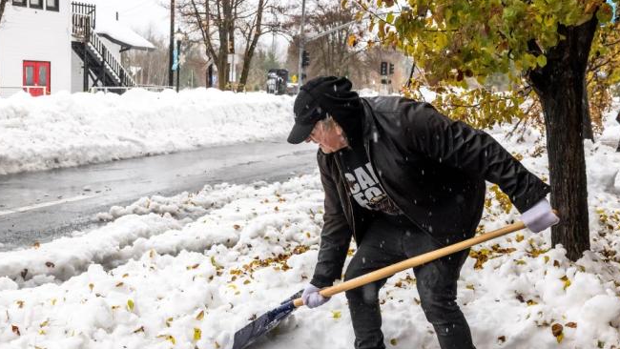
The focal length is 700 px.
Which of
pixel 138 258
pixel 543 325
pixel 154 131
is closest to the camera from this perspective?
pixel 543 325

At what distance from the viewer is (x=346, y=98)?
10.8ft

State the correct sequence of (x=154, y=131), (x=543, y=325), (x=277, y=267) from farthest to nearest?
(x=154, y=131) > (x=277, y=267) > (x=543, y=325)

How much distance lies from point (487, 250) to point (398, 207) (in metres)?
2.61

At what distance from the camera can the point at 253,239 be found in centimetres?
637

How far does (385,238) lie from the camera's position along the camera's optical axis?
3.69 meters

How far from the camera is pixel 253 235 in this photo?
6542 mm

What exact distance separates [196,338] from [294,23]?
36.9m

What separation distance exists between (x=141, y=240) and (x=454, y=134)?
13.1 ft

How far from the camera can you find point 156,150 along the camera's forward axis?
14.6 metres

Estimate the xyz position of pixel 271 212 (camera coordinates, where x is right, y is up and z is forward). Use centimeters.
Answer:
(-43, -42, 774)

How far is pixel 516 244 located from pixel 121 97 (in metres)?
14.4

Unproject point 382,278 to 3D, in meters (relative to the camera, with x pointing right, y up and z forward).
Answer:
(0.39, -0.56, 3.81)

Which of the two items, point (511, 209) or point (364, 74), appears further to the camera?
point (364, 74)

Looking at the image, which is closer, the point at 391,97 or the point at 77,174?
the point at 391,97

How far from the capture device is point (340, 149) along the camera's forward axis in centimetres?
345

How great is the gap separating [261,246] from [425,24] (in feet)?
8.01

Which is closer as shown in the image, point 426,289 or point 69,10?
point 426,289

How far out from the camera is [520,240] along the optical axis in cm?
593

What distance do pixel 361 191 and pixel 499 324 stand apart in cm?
142

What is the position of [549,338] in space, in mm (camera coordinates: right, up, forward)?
(1379, -947, 4104)

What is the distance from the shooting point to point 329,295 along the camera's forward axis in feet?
12.2

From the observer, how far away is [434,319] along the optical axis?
11.3 ft
